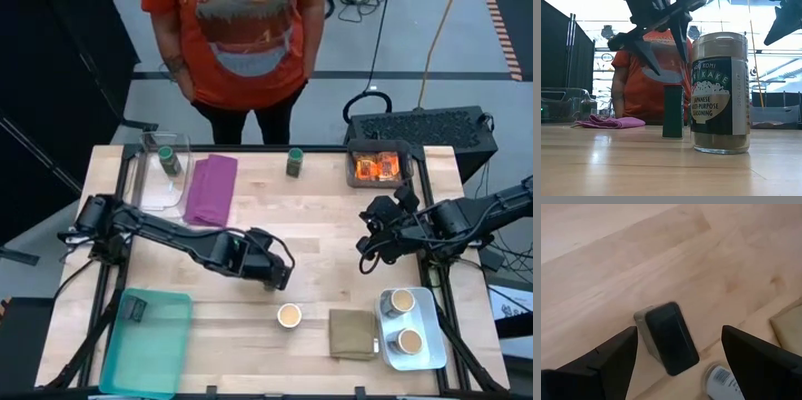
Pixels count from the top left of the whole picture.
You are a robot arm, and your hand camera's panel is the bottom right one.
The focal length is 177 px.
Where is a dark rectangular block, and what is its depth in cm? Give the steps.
Location: (667, 337)
Opposite edges: (653, 306), (680, 373)
Span in the image = sqrt((680 - 653)^2 + (373 - 306)^2) = 72 px
Physical span: about 5.9 cm
Depth = focal length * physical span / span in the image = 177 * 5.9 / 72 = 14.5 cm
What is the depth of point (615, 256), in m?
0.21
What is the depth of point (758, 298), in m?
0.27
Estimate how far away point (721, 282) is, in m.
0.25
